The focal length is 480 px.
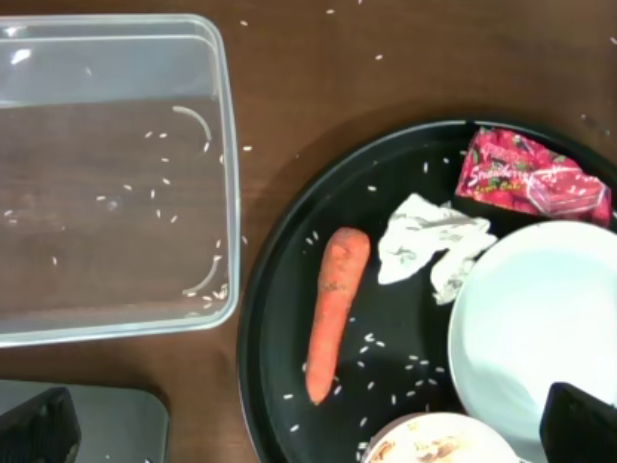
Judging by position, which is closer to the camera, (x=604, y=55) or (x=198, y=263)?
(x=198, y=263)

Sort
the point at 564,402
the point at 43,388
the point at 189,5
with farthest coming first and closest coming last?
the point at 189,5, the point at 43,388, the point at 564,402

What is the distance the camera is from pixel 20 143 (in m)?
0.373

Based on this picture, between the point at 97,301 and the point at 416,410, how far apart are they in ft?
0.840

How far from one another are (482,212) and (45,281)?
13.52 inches

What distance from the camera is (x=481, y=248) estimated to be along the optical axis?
38.0 cm

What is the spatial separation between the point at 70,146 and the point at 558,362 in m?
0.419

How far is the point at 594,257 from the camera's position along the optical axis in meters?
0.384

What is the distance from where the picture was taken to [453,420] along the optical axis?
334 millimetres

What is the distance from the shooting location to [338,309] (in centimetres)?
34.7

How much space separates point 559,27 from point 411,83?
5.67 inches

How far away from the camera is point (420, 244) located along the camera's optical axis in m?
0.366

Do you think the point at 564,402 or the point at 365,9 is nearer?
the point at 564,402

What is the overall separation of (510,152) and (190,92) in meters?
0.255

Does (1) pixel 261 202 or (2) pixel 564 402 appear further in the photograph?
(1) pixel 261 202

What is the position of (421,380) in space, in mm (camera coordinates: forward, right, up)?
(368, 88, -115)

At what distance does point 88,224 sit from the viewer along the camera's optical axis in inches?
14.53

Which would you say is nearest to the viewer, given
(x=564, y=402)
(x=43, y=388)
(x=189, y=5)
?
(x=564, y=402)

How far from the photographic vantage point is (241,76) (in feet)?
1.284

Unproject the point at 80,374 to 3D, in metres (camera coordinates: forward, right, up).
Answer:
(0.357, -0.170, -0.107)

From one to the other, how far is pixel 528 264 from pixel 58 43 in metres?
0.368

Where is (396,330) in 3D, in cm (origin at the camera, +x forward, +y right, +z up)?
(37.2, 6.9, -7.7)

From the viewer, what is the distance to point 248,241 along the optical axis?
375 millimetres
